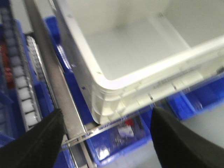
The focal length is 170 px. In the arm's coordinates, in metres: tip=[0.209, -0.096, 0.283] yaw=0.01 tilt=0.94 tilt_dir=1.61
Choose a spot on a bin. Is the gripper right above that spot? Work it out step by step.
Bin: pixel (139, 52)
Spot straight below the gripper: (109, 164)
Error right in the image ≈ 0.095 m
Error up in the image ≈ 0.298 m
Image right, in the arm's axes = (cos(yaw), sin(yaw)) = (cos(0.01), sin(0.01)) = (1.000, 0.010)
Image up, in the arm's axes = (-sin(yaw), cos(yaw)) = (-0.010, 1.000)
Move = error right × image right + error up × image up = 0.095 × (1.000, 0.010) + 0.298 × (-0.010, 1.000) = (0.092, 0.299) m
Target = tip + move = (0.209, -0.096) + (0.092, 0.299) = (0.301, 0.203) m
Distance to move = √(0.092² + 0.299²) = 0.313 m
Lined up (within 0.02 m)? 0.313 ≥ 0.02, so no
